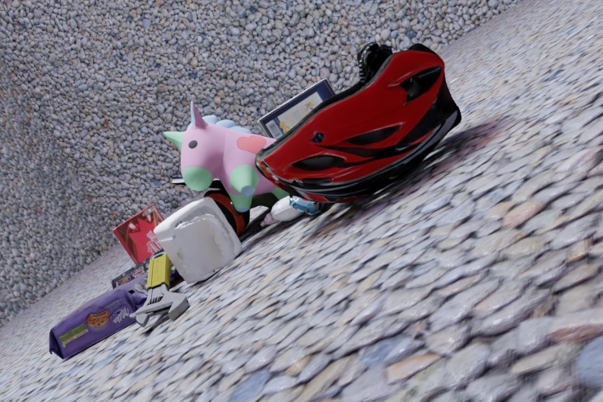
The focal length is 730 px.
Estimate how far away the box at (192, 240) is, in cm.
107.9
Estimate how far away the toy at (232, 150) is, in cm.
115.4
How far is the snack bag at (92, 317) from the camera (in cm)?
116.7
